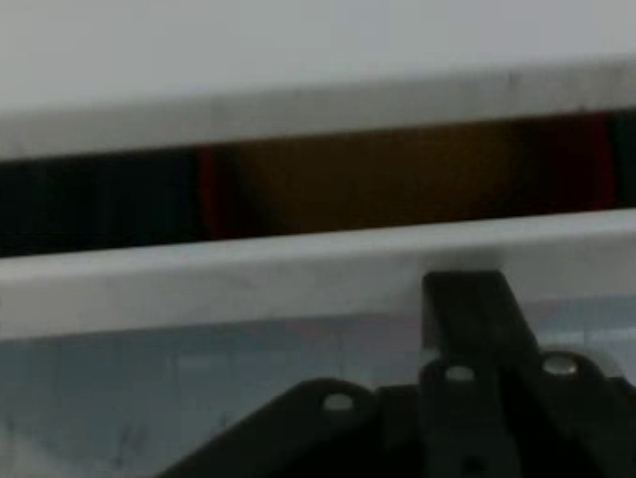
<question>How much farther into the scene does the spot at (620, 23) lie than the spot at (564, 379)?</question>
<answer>1.4 inches</answer>
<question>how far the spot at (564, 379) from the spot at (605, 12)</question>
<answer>2.7 inches</answer>
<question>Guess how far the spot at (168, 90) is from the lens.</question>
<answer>7.5 inches</answer>
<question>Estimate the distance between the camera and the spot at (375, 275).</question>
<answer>8.3 inches</answer>
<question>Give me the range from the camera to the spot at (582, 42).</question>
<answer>7.3 inches</answer>
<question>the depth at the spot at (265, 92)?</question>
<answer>7.5 inches</answer>
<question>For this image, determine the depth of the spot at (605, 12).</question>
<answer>7.4 inches</answer>
